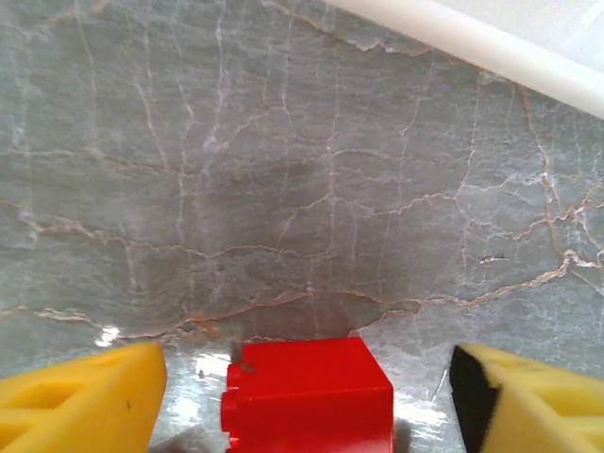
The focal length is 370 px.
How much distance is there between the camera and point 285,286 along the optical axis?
0.117 metres

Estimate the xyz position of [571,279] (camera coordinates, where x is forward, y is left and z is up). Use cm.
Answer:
(12.6, -9.4, -1.8)

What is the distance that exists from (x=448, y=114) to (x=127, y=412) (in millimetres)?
120

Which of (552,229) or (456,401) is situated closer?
(456,401)

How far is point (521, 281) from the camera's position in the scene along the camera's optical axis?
12.4 centimetres

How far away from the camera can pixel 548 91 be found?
0.389 ft

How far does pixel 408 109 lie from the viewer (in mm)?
115

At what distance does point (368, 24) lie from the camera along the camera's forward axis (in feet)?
0.367

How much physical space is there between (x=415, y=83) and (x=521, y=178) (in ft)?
0.154

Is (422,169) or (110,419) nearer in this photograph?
(110,419)

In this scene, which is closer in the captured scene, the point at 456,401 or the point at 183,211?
the point at 456,401

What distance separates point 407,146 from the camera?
116 millimetres

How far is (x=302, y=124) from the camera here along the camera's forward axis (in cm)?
11.3

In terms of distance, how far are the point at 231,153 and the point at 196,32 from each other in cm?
3.6

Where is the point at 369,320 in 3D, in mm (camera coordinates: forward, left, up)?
(121, -24, -30)

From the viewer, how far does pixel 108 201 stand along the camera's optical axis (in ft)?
0.361

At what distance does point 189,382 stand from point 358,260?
0.066 metres

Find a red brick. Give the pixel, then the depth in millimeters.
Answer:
(307, 393), 89 millimeters
